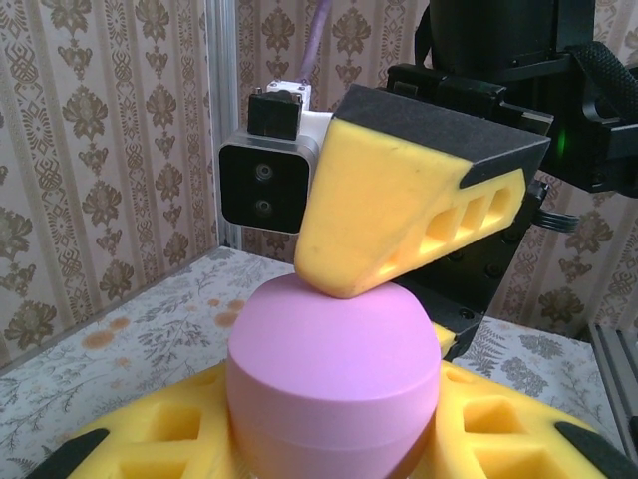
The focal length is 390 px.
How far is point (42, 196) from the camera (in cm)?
51.6
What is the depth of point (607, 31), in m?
0.519
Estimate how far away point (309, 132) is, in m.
0.177
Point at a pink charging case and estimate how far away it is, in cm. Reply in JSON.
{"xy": [333, 378], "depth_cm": 5.8}
